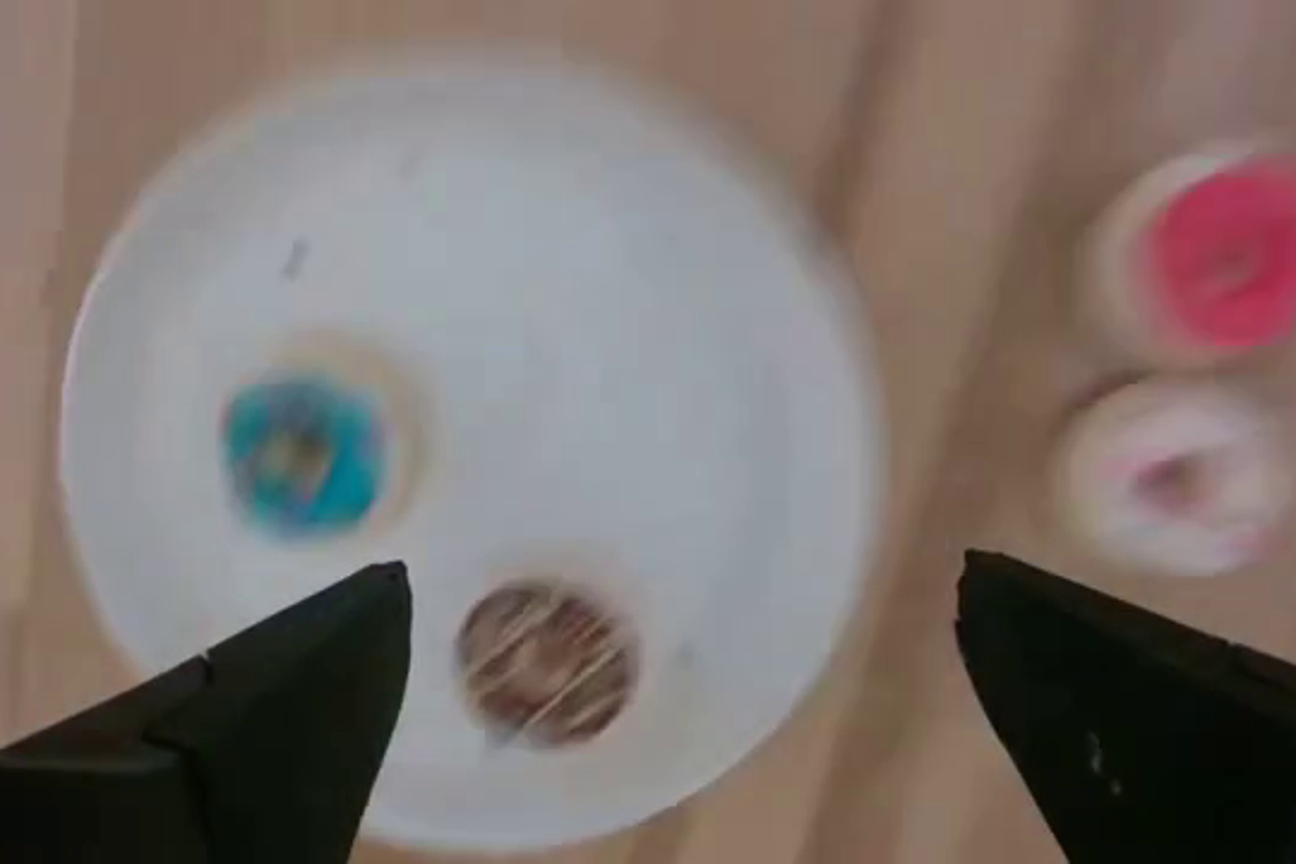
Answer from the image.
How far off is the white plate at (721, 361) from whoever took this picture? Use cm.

19.1

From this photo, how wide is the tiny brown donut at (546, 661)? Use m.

0.049

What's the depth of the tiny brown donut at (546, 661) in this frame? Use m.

0.208

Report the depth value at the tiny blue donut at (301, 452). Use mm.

201

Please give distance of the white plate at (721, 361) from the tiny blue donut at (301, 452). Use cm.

11.0

